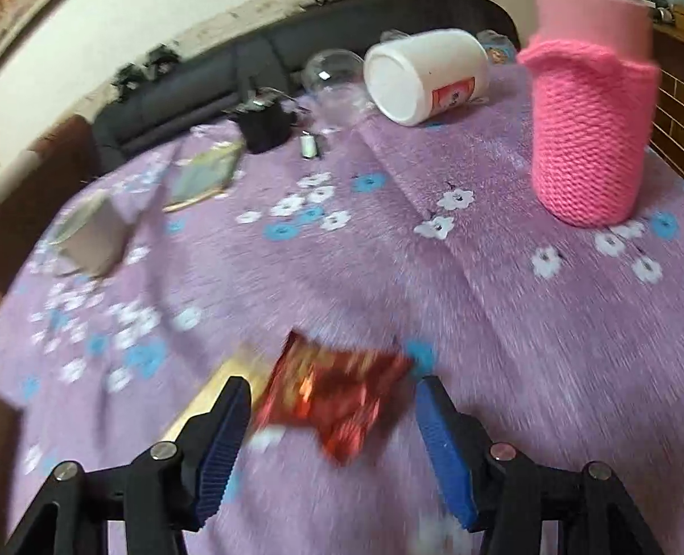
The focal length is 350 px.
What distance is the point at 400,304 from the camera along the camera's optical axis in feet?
0.590

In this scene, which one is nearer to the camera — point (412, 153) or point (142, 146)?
point (412, 153)

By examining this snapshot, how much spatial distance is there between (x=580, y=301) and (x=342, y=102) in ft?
0.991

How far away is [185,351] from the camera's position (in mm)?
197

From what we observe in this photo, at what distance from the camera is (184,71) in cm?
111.1

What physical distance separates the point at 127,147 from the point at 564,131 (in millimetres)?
1591

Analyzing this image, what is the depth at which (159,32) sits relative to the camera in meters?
1.104

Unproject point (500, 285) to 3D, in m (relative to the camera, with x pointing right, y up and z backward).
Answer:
(0.082, -0.003, -0.169)

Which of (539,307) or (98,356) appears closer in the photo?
(539,307)

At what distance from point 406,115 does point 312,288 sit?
198mm

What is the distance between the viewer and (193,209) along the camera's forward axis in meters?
0.321

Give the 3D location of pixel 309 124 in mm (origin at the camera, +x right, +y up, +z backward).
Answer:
(-35, 174, -370)

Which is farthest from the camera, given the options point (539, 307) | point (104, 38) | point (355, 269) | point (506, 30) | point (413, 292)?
point (104, 38)

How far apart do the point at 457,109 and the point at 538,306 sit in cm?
23.5

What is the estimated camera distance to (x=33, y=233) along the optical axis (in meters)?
1.024

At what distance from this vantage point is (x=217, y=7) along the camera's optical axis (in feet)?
3.496

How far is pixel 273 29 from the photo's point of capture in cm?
104.4

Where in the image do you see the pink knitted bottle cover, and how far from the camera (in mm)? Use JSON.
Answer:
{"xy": [591, 132], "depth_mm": 132}
